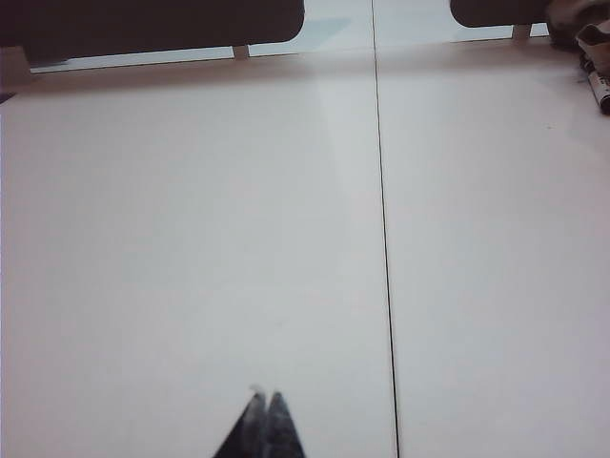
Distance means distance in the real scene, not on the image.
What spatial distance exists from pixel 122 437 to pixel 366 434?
0.116m

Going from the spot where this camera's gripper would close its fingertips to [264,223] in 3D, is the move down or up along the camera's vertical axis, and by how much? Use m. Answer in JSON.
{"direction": "up", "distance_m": 0.040}

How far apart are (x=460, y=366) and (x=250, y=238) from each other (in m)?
0.169

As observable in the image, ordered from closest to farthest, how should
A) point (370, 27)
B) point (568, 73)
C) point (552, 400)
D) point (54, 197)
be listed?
point (552, 400)
point (54, 197)
point (568, 73)
point (370, 27)

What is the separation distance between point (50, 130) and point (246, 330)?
16.46 inches

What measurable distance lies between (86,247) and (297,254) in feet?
0.539

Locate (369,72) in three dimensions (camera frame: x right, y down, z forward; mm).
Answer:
(77, -202, 568)

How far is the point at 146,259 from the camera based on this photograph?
1.026ft

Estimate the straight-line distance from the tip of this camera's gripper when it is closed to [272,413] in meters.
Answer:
0.127

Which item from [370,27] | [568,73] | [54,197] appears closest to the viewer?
[54,197]

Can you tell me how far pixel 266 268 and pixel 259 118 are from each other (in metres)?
0.247

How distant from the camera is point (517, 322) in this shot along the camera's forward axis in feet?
0.787

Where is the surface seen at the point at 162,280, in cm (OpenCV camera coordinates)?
(-10.0, 3.5, 29.4)

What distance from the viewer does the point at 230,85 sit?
582 millimetres

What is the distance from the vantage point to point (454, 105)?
0.466 m

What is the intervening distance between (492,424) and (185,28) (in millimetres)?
626

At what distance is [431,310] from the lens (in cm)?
25.2

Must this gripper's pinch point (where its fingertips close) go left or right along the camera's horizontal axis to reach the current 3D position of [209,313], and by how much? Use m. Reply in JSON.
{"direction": "left", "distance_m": 0.053}

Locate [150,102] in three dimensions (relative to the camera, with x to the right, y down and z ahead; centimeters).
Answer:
(-20.6, -16.0, 55.8)

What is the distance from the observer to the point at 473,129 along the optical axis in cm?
41.9

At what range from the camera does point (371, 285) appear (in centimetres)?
27.1

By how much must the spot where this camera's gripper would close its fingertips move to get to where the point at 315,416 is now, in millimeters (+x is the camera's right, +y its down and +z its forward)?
(11, 53, 112)

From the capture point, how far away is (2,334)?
10.57 inches

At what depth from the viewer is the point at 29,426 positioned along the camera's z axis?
21.7 cm

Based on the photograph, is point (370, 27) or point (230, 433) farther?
point (370, 27)

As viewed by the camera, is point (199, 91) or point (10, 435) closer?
point (10, 435)

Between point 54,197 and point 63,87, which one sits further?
point 63,87
